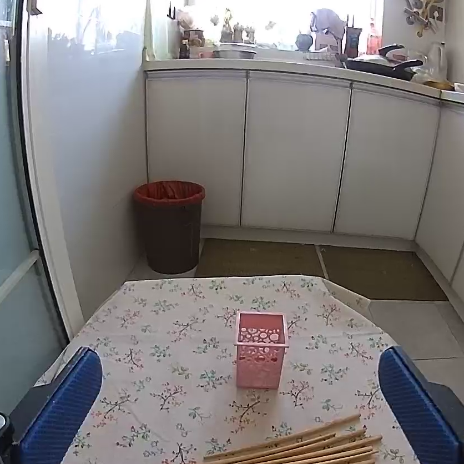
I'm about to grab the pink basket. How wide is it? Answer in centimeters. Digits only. 6.9
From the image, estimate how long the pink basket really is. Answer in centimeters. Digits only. 12.1
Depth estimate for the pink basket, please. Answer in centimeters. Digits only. 54.5
